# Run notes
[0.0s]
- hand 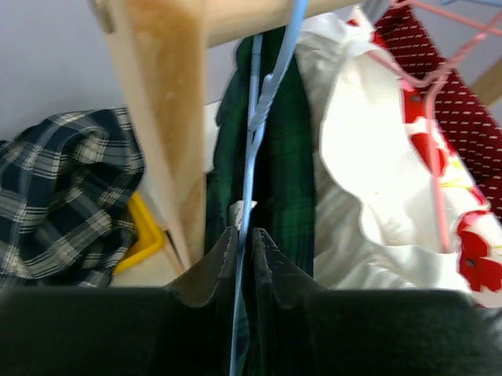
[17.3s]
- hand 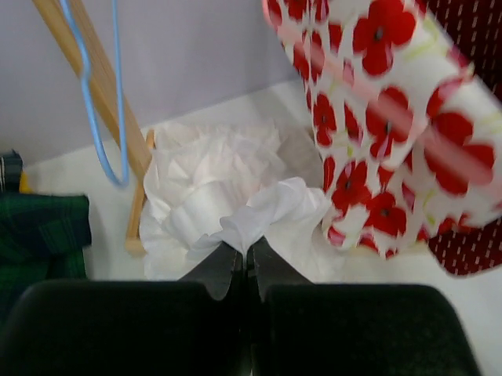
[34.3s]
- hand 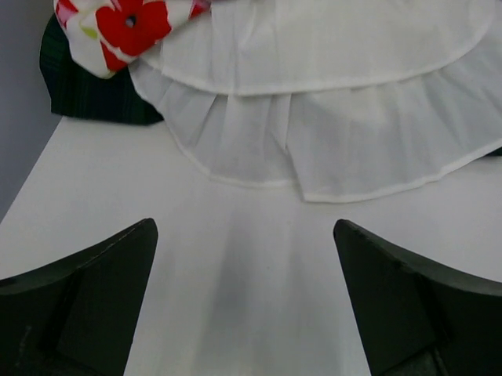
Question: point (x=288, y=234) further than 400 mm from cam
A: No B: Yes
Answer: A

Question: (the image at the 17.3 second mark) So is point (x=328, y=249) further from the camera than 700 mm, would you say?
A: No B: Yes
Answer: A

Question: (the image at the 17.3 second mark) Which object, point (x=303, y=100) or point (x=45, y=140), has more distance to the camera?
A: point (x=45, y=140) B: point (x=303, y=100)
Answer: B

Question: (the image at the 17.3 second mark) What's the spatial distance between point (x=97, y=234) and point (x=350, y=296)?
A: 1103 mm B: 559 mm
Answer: B

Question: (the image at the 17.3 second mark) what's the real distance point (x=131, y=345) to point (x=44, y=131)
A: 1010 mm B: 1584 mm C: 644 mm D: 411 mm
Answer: C

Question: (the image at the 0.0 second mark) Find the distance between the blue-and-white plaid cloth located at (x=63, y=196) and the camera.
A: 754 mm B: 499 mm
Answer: B

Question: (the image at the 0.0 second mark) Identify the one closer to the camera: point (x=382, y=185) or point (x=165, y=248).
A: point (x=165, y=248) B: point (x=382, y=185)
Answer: B

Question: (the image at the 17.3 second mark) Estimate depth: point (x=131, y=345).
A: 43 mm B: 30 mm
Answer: B

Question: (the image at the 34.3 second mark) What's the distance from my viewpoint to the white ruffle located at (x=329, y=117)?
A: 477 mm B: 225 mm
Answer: B

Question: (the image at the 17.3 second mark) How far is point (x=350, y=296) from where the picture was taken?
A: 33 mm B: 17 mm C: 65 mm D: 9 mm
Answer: A

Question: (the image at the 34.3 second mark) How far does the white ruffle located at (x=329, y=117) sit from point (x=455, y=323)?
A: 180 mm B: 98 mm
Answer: A

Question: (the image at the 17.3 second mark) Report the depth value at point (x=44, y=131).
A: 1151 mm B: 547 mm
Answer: B

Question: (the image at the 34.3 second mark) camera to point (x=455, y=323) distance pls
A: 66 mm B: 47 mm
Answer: A

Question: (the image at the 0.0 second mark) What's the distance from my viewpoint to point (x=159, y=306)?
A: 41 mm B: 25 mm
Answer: A

